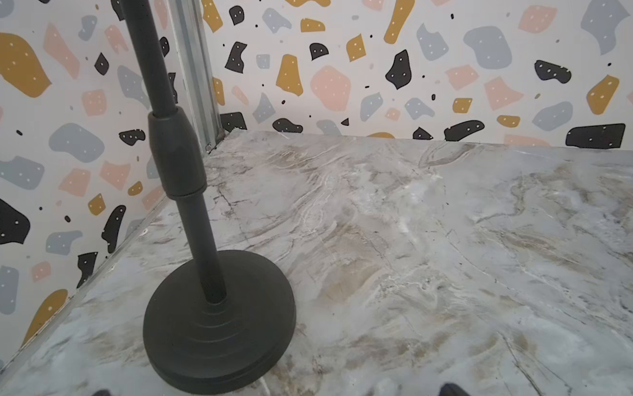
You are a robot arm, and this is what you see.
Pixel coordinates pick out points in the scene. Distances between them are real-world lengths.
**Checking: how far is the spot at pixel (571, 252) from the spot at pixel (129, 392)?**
14.2 inches

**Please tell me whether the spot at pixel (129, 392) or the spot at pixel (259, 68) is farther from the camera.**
the spot at pixel (259, 68)

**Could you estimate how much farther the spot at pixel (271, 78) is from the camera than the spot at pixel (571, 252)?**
7.7 inches

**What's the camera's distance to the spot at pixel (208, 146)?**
20.8 inches

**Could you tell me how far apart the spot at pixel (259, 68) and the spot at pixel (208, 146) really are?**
5.5 inches

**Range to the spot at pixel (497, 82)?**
17.9 inches

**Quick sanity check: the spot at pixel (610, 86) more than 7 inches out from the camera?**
yep

